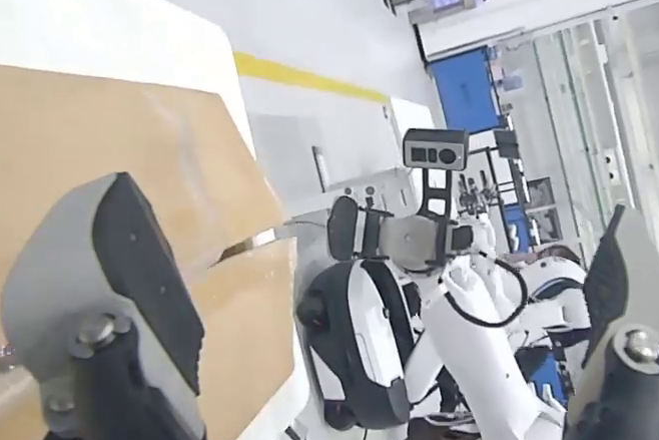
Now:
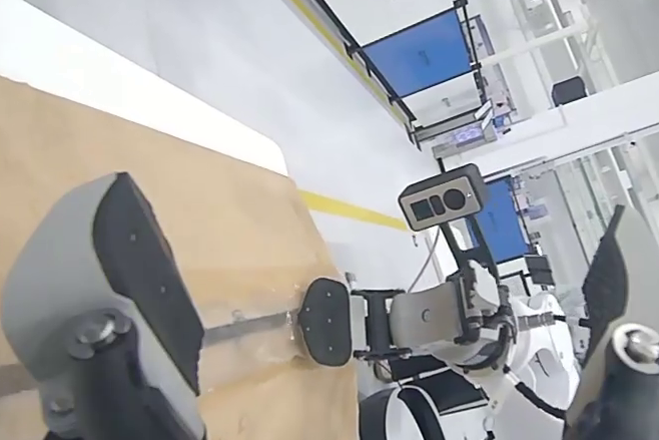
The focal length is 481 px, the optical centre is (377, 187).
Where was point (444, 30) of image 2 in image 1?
out of view
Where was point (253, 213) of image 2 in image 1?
[169, 155]
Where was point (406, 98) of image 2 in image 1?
out of view
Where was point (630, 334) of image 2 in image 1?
on the gripper
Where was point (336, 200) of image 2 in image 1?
[303, 71]
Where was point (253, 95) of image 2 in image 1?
out of view
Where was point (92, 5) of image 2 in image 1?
out of view
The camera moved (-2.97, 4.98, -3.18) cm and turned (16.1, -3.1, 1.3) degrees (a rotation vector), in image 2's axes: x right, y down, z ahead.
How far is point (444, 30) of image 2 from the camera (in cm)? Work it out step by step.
Same point in image 1: out of view, so can't triangulate
Depth by eye ≈ 412.9 cm
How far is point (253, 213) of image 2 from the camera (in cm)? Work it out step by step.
Same point in image 1: (169, 155)
Lens distortion: small
With the camera's turn undone = (169, 155) rotated by (-16.1, 3.1, -1.3) degrees = (196, 296)
Parallax in y = 296 - 213 = 83 px
Pixels from centre = 296 - 187 = 109 px
Depth = (focal length * move down - pixels from centre * move ahead) / parallax = (481 * 4.98 - 109 * (-3.18)) / 83 = (2395.38 - (-346.62)) / 83 = 2742 / 83 = 33.0 cm
